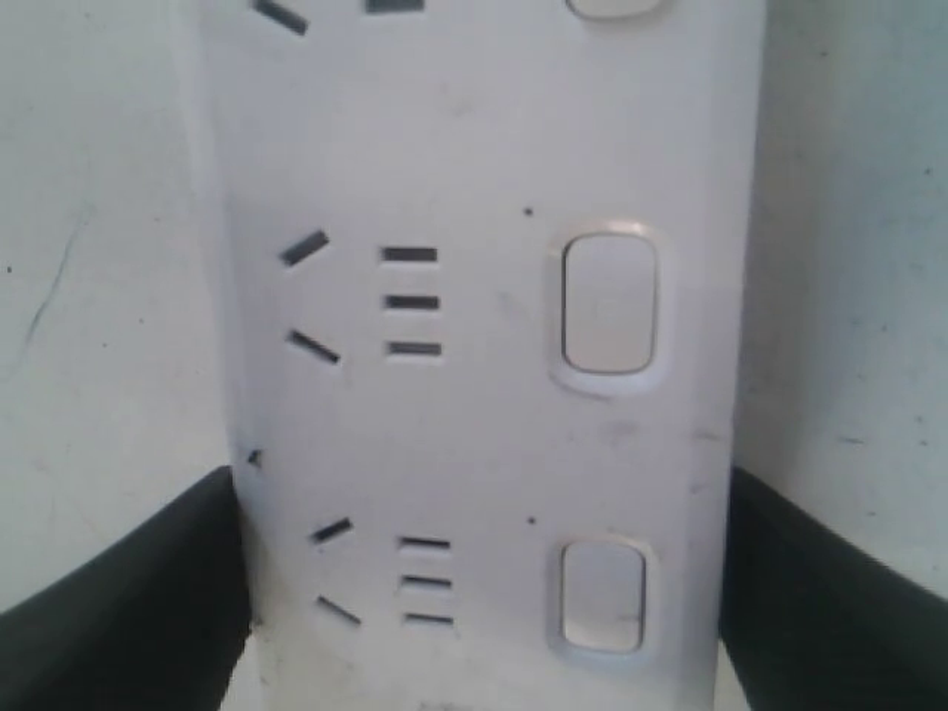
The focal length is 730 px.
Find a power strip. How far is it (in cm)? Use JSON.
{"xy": [476, 206], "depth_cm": 7.7}
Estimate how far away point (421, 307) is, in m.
0.082
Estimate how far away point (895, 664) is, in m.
0.070
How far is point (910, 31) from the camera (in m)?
0.089
